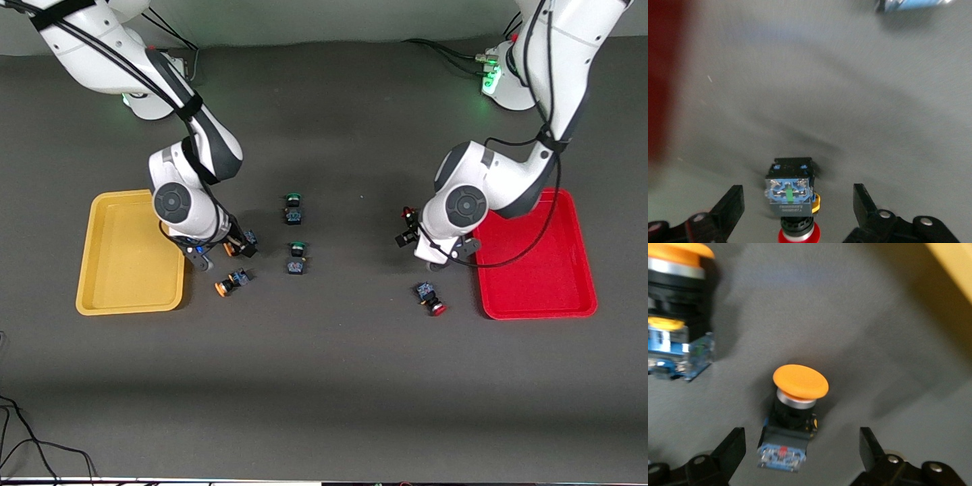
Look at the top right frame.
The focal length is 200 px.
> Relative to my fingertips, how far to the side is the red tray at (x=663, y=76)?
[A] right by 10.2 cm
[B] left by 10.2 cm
[B]
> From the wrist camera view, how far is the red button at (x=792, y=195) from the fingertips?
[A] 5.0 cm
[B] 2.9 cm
[B]
